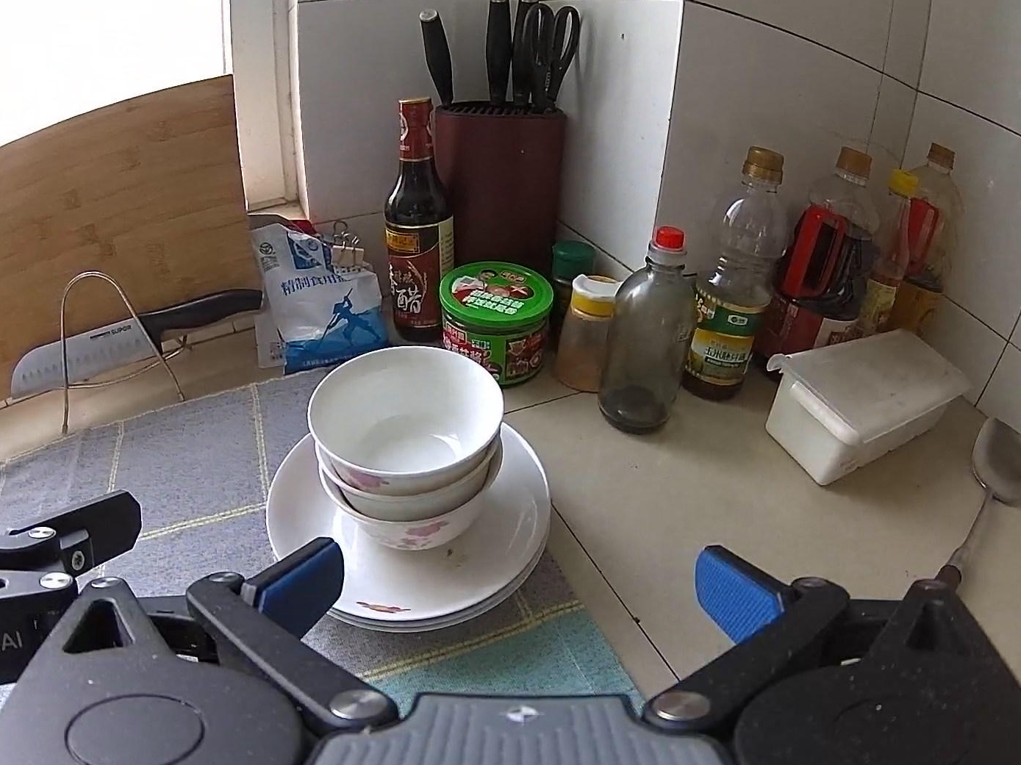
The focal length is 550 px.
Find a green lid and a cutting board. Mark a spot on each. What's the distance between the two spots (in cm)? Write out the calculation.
Green lid: at (497, 295), depth ~ 47.7 cm
Cutting board: at (129, 189), depth ~ 38.6 cm
Gap in the image plane ~ 36.6 cm
Depth gap = 47.7 - 38.6 = 9.1 cm
Straight-line distance = sqrt(gap in the image plane**2 + depth gap**2) = sqrt(36.6**2 + 9.1**2) = 37.7 cm
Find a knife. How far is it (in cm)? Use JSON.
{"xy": [97, 351], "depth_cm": 40.8}
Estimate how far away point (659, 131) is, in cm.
38.1
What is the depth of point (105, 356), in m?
0.415
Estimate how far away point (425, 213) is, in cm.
47.3
